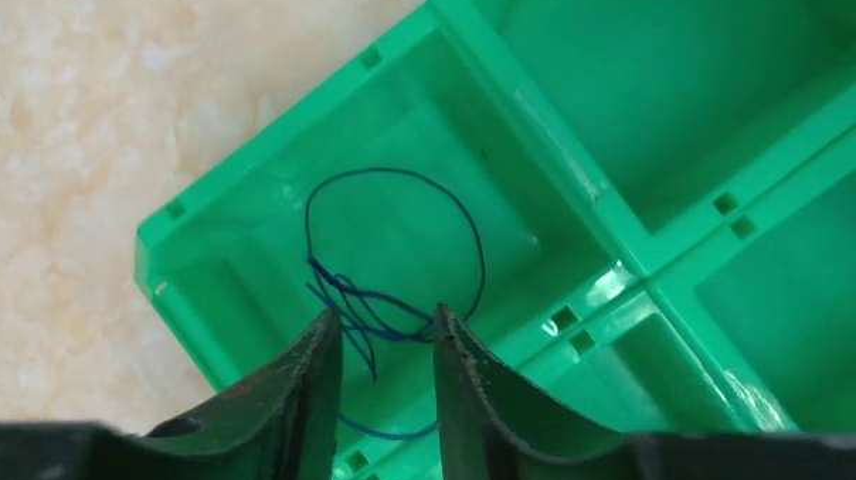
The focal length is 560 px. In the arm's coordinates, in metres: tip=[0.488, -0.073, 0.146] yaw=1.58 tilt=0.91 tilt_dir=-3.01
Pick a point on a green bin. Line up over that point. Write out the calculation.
Green bin: at (530, 133)
Where the gripper would land: (429, 291)
Offset right in the image ≈ 0.041 m
Offset up in the image ≈ 0.058 m
Image right, in the arm's axes = (cos(yaw), sin(yaw)) = (cos(1.58), sin(1.58)) = (-0.009, 1.000)
Image up, in the arm's axes = (-sin(yaw), cos(yaw)) = (-1.000, -0.009)
Move = offset right · image right + offset up · image up = 0.041 · (-0.009, 1.000) + 0.058 · (-1.000, -0.009) = (-0.058, 0.040) m
New position = tip + move = (0.488, -0.073) + (-0.058, 0.040) = (0.430, -0.033) m
Length of the move = √((-0.058)² + 0.040²) = 0.070 m
Lined up to begin with (within 0.02 m)? 0.070 ≥ 0.02, so no
